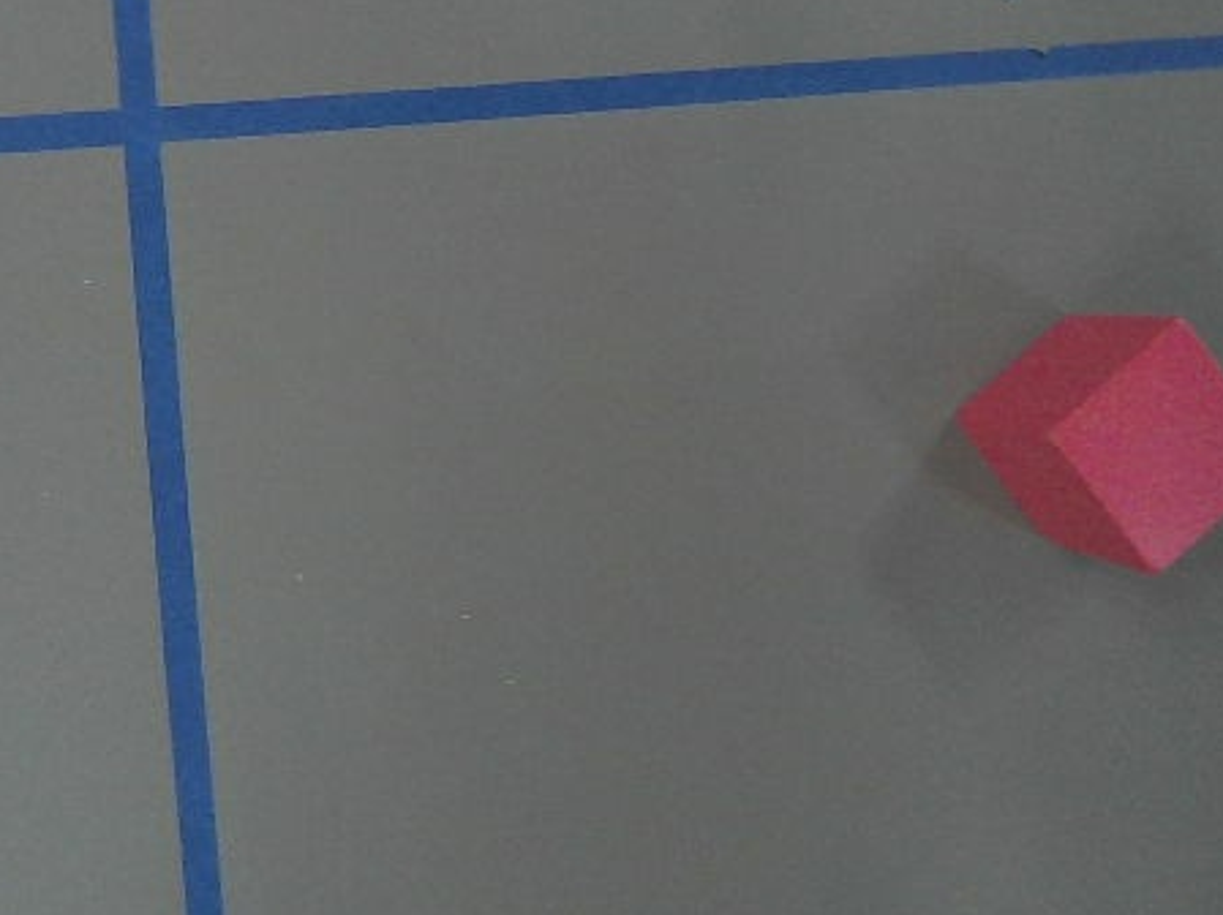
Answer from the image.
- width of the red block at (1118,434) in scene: 6.7 centimetres
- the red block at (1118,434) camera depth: 33.1 centimetres
